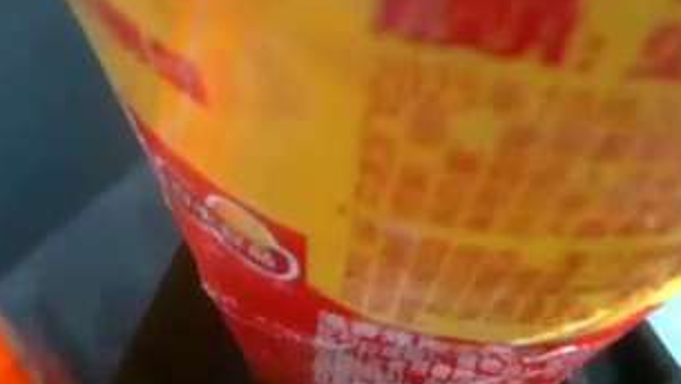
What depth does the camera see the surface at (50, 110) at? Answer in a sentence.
Looking through the camera, the surface at (50, 110) is about 33.7 cm away.
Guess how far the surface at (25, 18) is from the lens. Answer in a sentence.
The distance between the lens and the surface at (25, 18) is 36.0 cm.
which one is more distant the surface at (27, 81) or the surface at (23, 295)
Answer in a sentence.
Between the surface at (27, 81) and the surface at (23, 295), the greater distance from the camera belongs to the surface at (27, 81).
